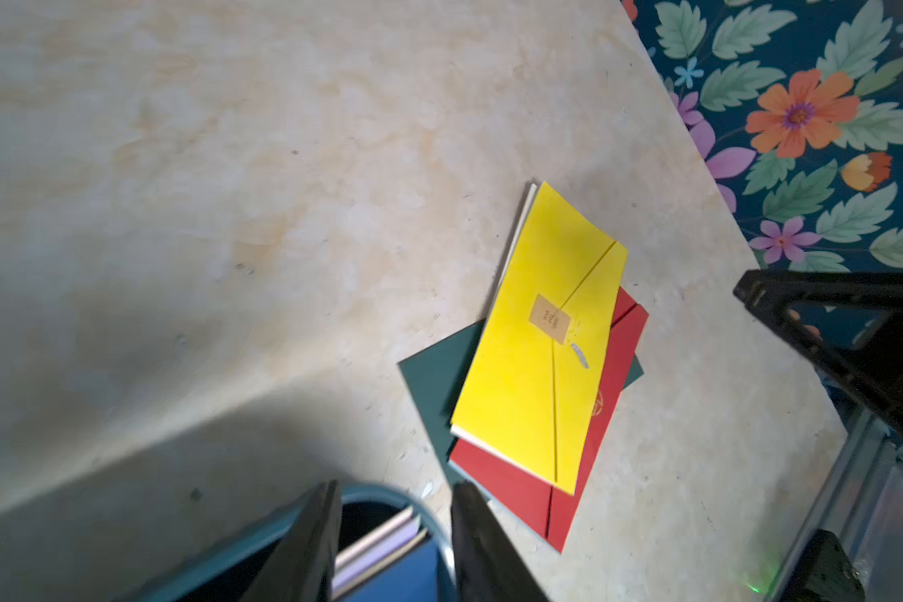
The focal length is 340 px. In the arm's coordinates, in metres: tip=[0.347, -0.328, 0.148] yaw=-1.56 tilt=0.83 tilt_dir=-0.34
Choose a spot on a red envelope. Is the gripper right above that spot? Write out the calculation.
Red envelope: at (536, 502)
Where the gripper would land: (330, 454)
Error right in the picture ≈ 0.154 m
Error up in the picture ≈ -0.037 m
Picture right, in the arm's axes = (cos(yaw), sin(yaw)) = (cos(-1.56), sin(-1.56)) = (0.011, -1.000)
Picture up, in the arm's axes = (-sin(yaw), cos(yaw)) = (1.000, 0.011)
Move = error right × picture right + error up × picture up = 0.154 × (0.011, -1.000) + (-0.037) × (1.000, 0.011) = (-0.035, -0.154) m
New position = tip + move = (0.347, -0.328) + (-0.035, -0.154) = (0.312, -0.482) m
Distance to move = √((-0.035)² + (-0.154)²) = 0.158 m
Lined up (within 0.02 m)? 0.158 ≥ 0.02, so no
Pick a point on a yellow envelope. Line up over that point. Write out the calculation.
Yellow envelope: at (523, 411)
Where the gripper would land: (330, 454)
Error right in the picture ≈ 0.142 m
Error up in the picture ≈ 0.023 m
Picture right, in the arm's axes = (cos(yaw), sin(yaw)) = (cos(-1.56), sin(-1.56)) = (0.011, -1.000)
Picture up, in the arm's axes = (-sin(yaw), cos(yaw)) = (1.000, 0.011)
Move = error right × picture right + error up × picture up = 0.142 × (0.011, -1.000) + 0.023 × (1.000, 0.011) = (0.025, -0.142) m
New position = tip + move = (0.347, -0.328) + (0.025, -0.142) = (0.372, -0.470) m
Distance to move = √(0.025² + (-0.142)²) = 0.144 m
Already lined up (within 0.02 m)? 0.144 ≥ 0.02, so no
